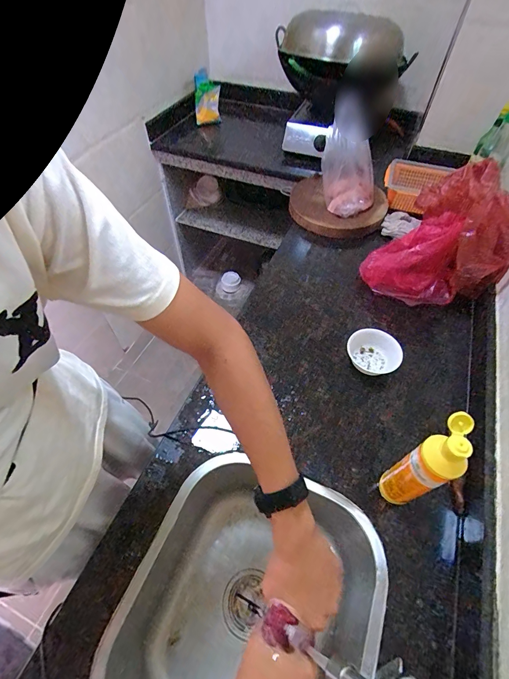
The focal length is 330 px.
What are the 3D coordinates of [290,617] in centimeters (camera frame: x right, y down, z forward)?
(4.1, 32.0, 38.0)

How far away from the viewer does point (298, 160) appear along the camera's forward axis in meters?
1.335

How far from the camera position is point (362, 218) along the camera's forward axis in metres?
1.130

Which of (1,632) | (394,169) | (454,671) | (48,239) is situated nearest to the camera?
(48,239)

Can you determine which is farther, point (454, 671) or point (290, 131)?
point (290, 131)

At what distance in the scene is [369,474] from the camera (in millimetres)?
608

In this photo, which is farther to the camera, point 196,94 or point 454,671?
point 196,94

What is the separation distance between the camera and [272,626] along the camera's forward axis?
38.1cm

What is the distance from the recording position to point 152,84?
4.691 feet

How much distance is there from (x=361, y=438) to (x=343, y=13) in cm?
145.9

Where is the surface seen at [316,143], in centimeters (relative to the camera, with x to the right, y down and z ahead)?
(23.8, -75.6, 127.1)

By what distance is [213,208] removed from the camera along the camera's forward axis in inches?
69.60

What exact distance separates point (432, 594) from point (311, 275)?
1282 mm

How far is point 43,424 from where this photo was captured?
1.452ft

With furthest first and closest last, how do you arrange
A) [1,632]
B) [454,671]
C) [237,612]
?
[1,632] → [237,612] → [454,671]

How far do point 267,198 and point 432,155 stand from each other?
2.216ft

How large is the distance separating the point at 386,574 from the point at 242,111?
204.9 cm

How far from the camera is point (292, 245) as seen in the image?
1.568m

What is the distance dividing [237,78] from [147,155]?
29.98 inches

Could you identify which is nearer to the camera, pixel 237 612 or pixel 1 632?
pixel 237 612

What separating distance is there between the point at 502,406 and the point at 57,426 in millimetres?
729

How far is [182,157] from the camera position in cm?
145.6

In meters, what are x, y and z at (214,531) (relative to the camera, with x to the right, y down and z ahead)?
(-0.090, 0.431, 0.741)
